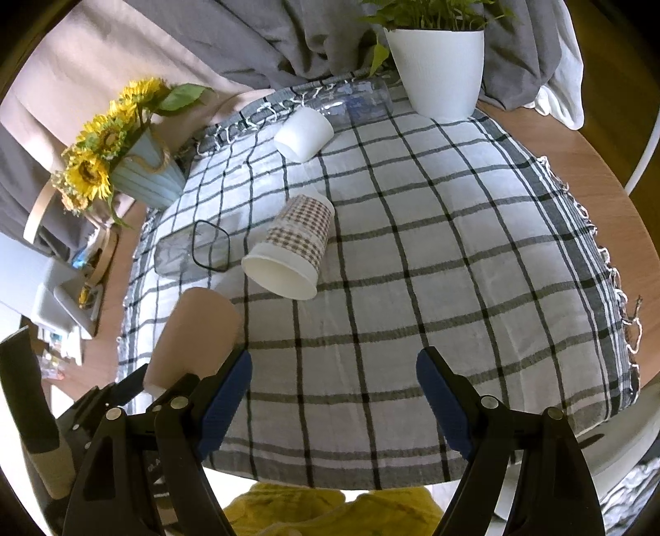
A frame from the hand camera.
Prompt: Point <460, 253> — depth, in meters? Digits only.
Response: 0.218

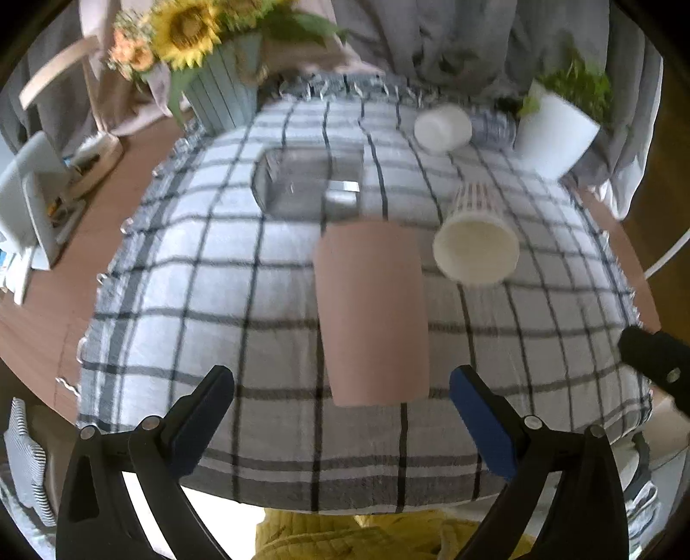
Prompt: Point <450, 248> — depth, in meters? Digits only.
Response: 0.203

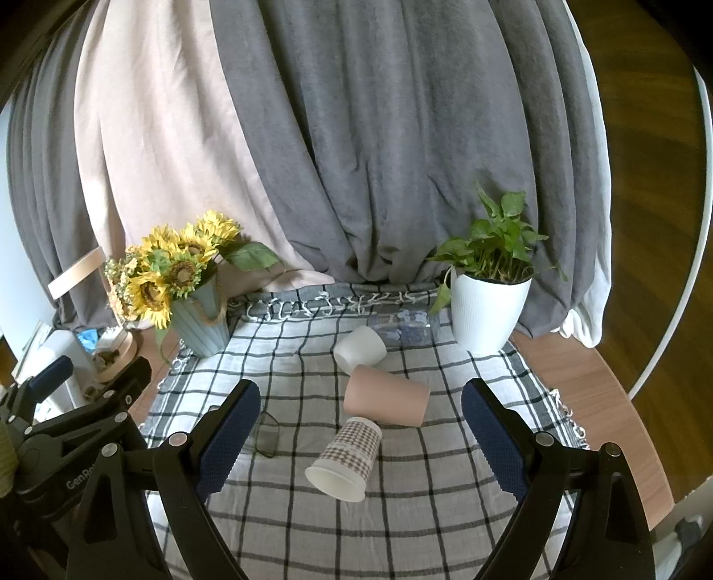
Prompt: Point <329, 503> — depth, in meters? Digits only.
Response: 0.270

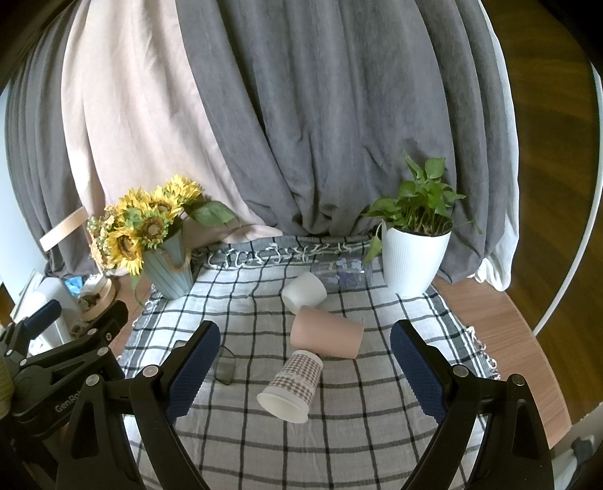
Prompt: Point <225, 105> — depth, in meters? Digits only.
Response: 0.382

